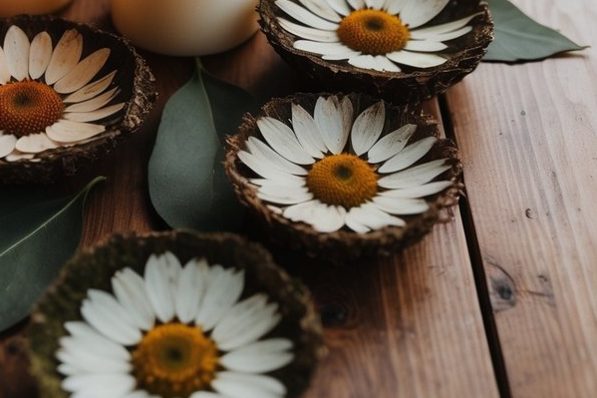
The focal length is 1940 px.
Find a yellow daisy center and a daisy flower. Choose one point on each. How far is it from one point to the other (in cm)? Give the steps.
Yellow daisy center: at (174, 360), depth ≈ 72.3 cm
Daisy flower: at (174, 356), depth ≈ 72.4 cm
Difference in the image plane ≈ 0.1 cm
Depth difference = 72.4 − 72.3 = 0.1 cm
Total distance = √(difference in the image plane² + depth difference²) = √(0.1² + 0.1²) = 0.1 cm
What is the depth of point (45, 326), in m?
0.731
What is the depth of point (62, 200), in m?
0.817
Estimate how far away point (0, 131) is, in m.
0.830
